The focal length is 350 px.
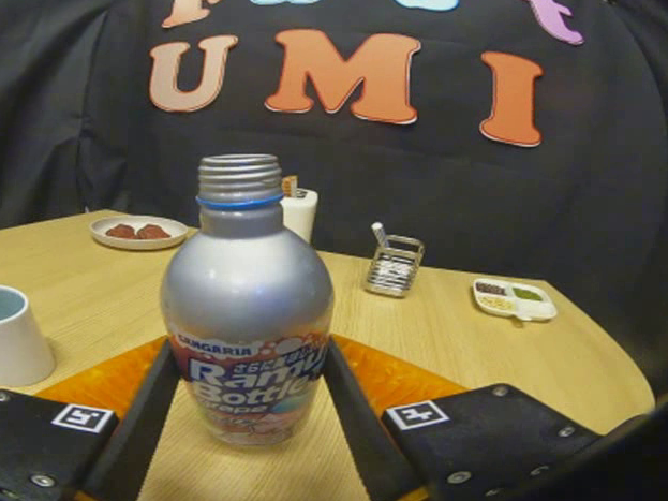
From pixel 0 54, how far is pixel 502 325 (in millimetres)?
1321

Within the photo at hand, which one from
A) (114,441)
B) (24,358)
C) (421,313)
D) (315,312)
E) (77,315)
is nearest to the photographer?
(114,441)

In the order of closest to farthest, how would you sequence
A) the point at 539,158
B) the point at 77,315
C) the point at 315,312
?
the point at 315,312, the point at 77,315, the point at 539,158

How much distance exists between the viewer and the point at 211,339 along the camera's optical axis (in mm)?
104

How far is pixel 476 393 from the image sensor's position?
9.5 cm

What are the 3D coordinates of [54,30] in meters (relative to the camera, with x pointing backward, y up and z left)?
(-0.571, 0.741, 0.763)

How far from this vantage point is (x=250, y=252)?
107mm

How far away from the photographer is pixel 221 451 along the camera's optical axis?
0.205m

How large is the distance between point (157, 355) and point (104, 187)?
1.051 meters

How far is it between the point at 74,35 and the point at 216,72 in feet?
1.731

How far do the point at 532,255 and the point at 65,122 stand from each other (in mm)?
1385

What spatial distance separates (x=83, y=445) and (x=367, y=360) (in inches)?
4.07

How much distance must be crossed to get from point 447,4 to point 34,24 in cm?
114.1

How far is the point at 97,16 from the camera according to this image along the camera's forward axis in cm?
70.4

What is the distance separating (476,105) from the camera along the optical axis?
27.91 inches

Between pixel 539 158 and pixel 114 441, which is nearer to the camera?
pixel 114 441

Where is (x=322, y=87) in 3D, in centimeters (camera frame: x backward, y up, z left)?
(-75.6, 44.0, 0.8)

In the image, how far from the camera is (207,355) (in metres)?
0.108

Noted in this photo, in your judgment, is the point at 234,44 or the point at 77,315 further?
the point at 234,44

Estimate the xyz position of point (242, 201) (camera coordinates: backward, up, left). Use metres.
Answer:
(-0.102, 0.017, 0.027)

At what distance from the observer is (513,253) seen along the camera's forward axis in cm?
80.2

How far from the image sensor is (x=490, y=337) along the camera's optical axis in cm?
46.6
